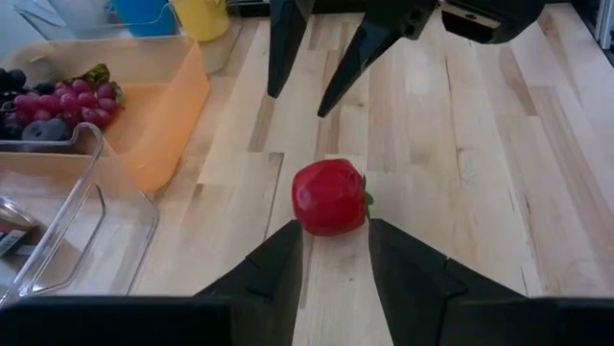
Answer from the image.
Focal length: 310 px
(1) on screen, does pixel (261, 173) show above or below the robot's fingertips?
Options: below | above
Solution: above
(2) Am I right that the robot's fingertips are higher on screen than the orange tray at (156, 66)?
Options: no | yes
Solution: no
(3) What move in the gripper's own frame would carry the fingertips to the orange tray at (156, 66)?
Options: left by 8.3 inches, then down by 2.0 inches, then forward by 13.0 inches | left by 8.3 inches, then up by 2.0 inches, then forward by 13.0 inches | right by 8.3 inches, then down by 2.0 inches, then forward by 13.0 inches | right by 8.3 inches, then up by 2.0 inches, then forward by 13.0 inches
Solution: left by 8.3 inches, then up by 2.0 inches, then forward by 13.0 inches
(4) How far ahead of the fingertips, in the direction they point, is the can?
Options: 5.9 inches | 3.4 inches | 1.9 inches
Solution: 5.9 inches
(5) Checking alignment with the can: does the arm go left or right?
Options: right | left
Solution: left
